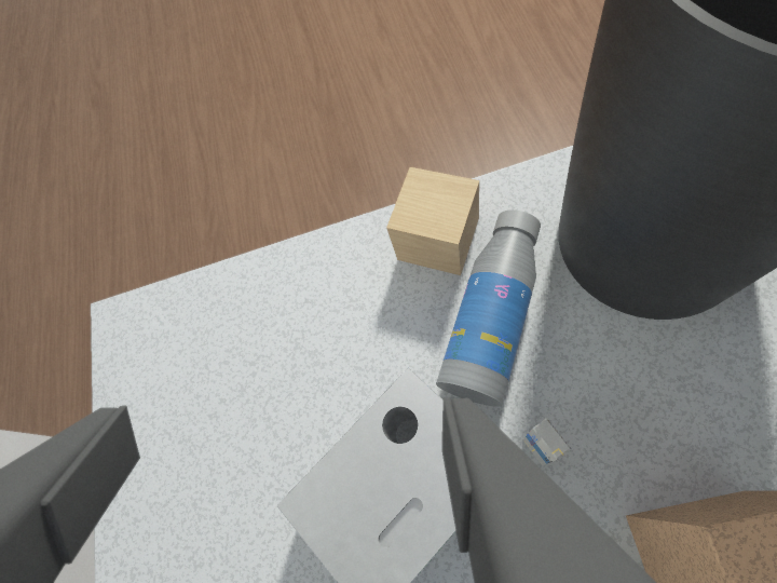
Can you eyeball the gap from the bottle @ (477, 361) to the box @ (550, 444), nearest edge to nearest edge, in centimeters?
2
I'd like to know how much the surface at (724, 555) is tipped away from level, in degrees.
2
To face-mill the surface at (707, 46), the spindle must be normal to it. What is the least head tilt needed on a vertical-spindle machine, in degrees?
89
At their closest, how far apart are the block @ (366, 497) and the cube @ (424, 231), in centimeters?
8
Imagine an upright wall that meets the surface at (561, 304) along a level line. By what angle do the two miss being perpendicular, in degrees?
0
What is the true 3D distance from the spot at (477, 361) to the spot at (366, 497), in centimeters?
10
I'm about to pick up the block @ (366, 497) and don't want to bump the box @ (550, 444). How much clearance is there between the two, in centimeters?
2
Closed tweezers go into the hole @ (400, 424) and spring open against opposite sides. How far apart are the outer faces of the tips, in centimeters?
2
